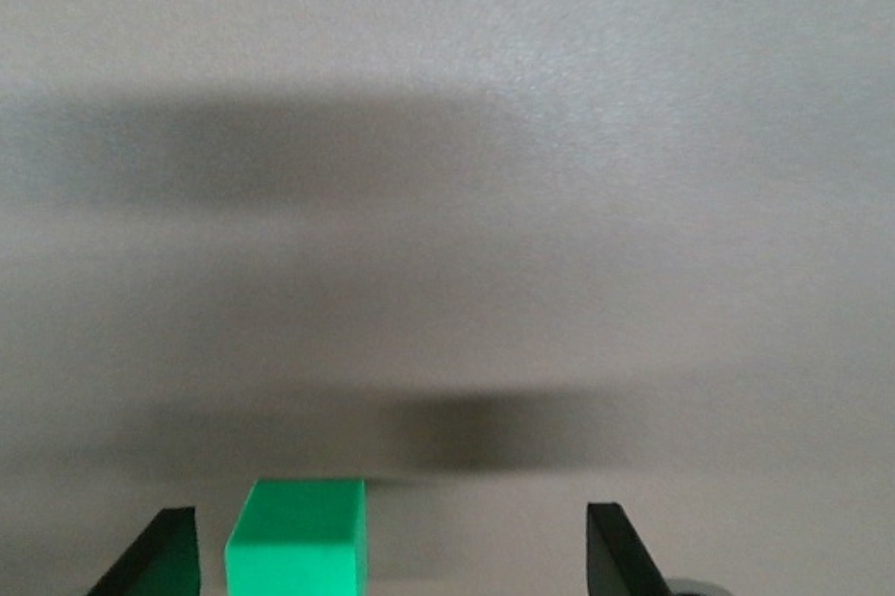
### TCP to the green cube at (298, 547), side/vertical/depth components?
25 mm left, 10 mm down, 4 mm forward

